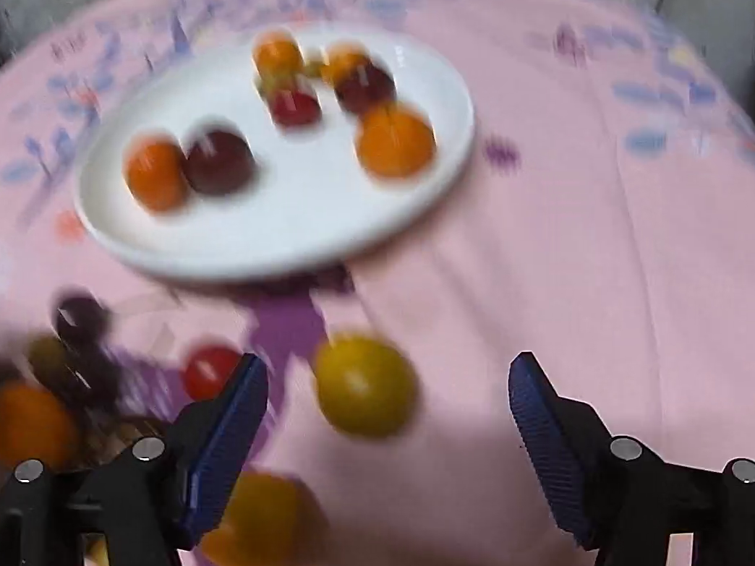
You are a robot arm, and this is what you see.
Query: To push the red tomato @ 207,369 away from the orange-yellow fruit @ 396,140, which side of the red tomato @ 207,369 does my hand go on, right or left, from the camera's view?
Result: right
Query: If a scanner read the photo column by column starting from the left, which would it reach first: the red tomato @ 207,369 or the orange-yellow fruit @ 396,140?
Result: the red tomato
